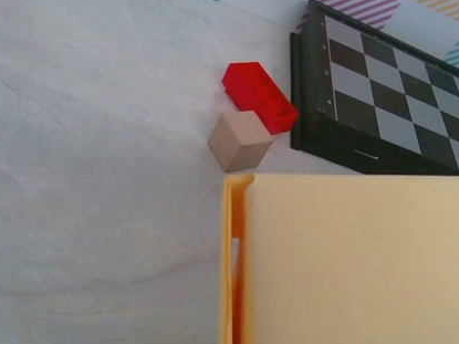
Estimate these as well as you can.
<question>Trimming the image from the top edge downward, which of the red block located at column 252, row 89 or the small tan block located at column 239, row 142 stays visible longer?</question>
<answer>the small tan block</answer>
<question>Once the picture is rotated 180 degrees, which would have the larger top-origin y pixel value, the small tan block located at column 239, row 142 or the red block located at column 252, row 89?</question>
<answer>the red block</answer>
